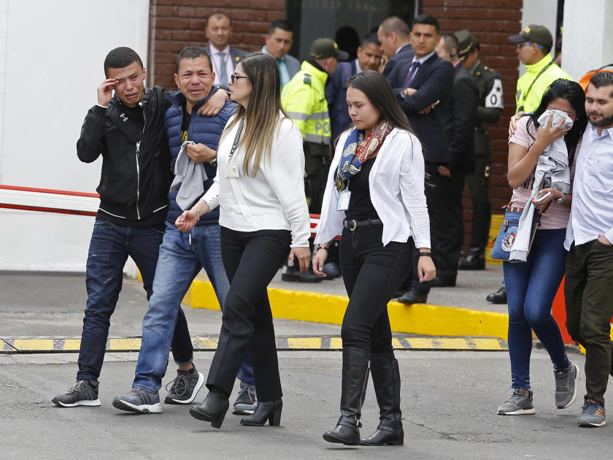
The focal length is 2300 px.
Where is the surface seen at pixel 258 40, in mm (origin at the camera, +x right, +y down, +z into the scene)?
(-519, -2058, 24972)

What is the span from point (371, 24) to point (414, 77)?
7.09 m

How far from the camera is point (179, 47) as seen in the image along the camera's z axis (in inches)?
961

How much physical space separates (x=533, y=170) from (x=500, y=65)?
12.9 metres

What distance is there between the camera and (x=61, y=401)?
488 inches

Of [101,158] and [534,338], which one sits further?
[101,158]

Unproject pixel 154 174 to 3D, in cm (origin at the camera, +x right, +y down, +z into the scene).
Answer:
(-84, -31, 1268)

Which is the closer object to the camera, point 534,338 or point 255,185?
point 255,185

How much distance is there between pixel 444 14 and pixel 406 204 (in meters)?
14.5

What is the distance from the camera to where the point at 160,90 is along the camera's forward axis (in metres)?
12.9

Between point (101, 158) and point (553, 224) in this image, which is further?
point (101, 158)

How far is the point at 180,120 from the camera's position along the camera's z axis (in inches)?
494

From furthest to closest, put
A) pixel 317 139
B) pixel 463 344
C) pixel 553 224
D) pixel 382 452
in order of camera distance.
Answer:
pixel 317 139 > pixel 463 344 > pixel 553 224 > pixel 382 452

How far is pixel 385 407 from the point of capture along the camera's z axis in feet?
37.4

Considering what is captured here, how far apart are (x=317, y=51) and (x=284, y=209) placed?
33.4 ft

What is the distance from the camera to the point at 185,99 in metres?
12.7

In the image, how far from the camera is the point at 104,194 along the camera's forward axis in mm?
12686

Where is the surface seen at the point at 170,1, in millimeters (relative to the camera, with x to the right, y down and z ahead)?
(-1434, -2411, 24228)

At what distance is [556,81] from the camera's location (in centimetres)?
1307

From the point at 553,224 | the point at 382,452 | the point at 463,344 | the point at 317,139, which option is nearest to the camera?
the point at 382,452

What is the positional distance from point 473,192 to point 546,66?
658 cm

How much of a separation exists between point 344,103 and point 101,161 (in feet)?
10.2

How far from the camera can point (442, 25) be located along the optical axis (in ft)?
83.8
